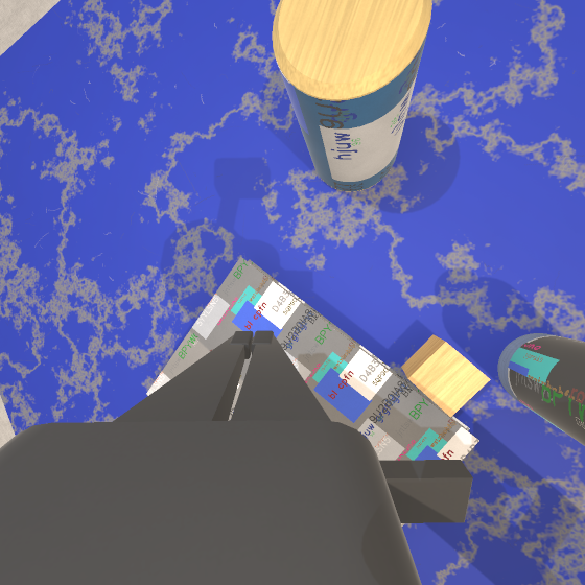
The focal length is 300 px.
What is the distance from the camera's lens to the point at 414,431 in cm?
20.9

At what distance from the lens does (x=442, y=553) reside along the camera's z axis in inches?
8.72

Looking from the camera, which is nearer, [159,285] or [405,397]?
[405,397]

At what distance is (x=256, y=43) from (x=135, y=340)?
29.0cm

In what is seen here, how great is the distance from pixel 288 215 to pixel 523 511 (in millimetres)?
279

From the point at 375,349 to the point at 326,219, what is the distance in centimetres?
11.2

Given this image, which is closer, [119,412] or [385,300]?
[385,300]

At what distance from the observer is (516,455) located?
0.693ft

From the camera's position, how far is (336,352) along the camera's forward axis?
0.727 ft

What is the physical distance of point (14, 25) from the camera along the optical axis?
4.250ft

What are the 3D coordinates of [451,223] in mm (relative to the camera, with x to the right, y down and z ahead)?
(120, -52, 223)

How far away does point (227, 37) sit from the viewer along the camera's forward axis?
0.27m

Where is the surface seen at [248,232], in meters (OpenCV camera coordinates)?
(-0.039, -0.053, 0.259)

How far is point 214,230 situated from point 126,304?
0.11 metres

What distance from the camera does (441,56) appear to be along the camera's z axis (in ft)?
0.74

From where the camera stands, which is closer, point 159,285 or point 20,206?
point 159,285

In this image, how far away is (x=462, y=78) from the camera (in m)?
0.22

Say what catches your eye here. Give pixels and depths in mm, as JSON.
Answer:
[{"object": "cube", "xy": [444, 375], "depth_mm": 191}, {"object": "can", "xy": [351, 79], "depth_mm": 120}]
